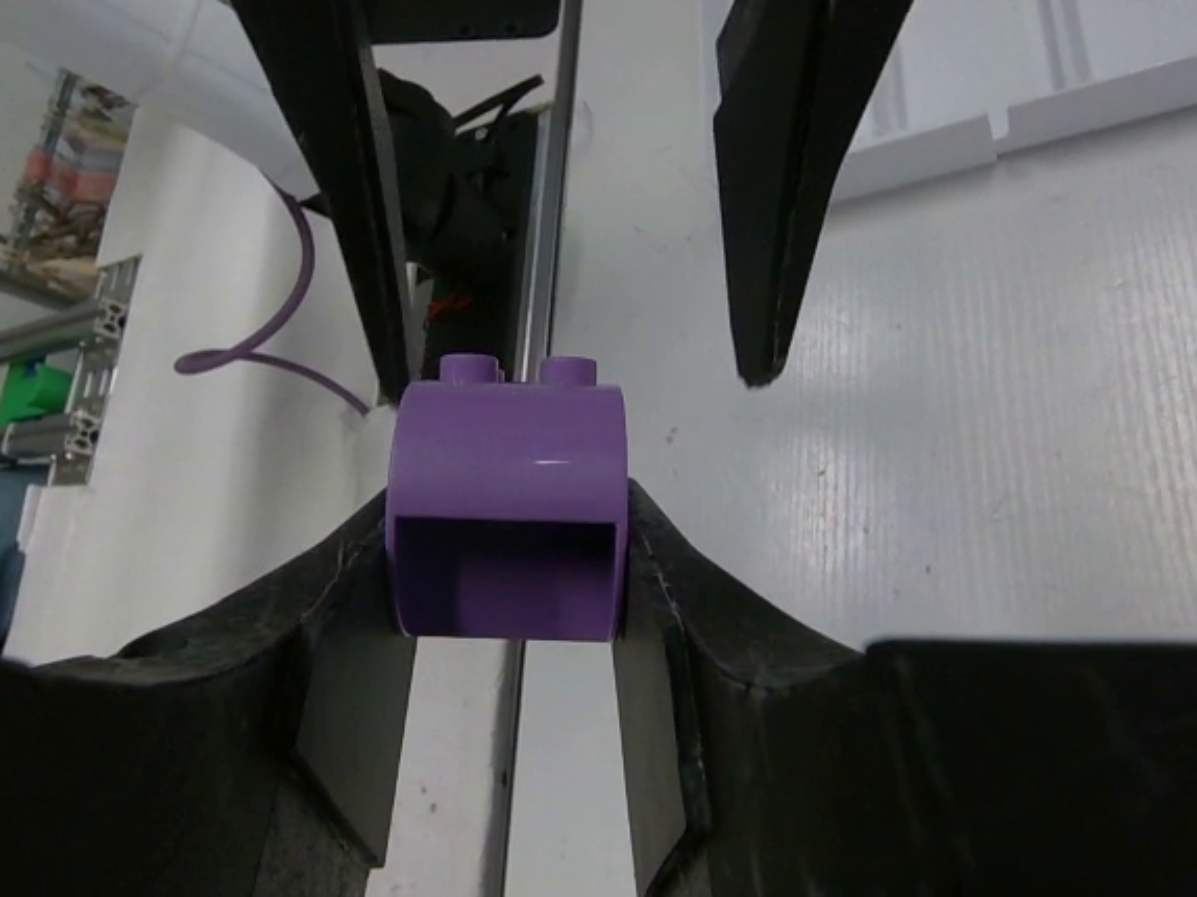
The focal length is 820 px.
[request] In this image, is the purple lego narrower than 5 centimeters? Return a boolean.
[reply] True
